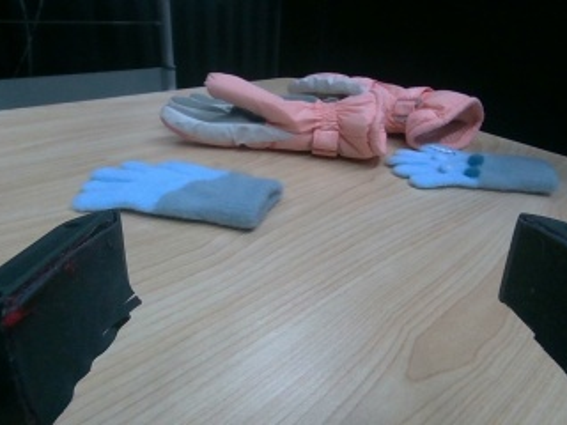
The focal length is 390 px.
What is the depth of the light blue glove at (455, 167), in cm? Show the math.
True size ~ 13.7 cm
Opposite edges: (388, 164), (555, 172)
Size in the image = sqrt((555 - 388)**2 + (172 - 164)**2) = 167 px
Distance from the camera = focal length * true size / size in the image = 390 * 13.7 / 167 = 32.0 cm
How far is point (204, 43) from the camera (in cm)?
171.4
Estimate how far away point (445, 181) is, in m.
0.312
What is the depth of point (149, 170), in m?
0.289
